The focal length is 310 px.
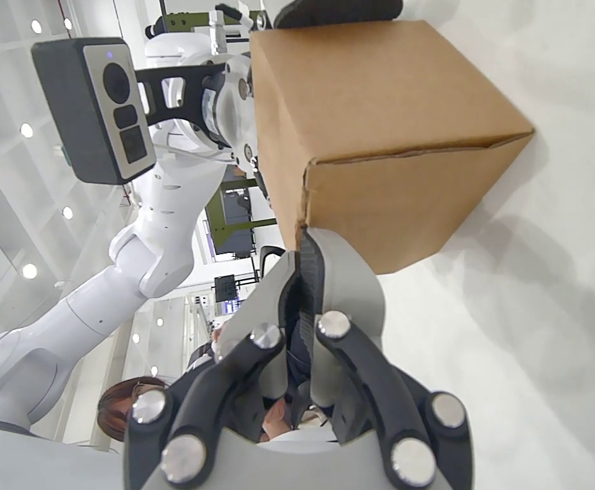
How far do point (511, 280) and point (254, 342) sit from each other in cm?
10.3

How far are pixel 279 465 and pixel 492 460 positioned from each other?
5.98 inches

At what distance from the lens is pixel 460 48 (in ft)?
0.378

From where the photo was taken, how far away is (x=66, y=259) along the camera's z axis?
211.52 inches

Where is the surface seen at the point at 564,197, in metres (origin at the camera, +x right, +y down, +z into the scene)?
(0.082, -0.015, 0.087)

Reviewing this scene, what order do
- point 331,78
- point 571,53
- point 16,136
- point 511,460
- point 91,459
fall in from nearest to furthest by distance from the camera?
point 571,53 < point 331,78 < point 511,460 < point 91,459 < point 16,136

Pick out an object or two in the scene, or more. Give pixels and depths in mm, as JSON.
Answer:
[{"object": "carton", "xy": [385, 118], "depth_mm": 95}]

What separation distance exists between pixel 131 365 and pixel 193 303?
4.789ft

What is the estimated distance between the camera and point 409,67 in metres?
0.109

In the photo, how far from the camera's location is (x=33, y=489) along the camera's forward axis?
11.57 inches

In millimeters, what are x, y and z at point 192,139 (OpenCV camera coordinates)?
(-96, -95, 274)

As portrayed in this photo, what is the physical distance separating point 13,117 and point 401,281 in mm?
6553

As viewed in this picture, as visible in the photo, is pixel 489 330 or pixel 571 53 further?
pixel 489 330

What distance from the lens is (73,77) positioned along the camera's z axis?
135 millimetres

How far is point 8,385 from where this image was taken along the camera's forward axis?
0.417 m

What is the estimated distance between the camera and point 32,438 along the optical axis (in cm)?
34.8

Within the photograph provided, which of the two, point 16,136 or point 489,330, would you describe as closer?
point 489,330

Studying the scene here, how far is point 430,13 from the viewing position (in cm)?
12.7
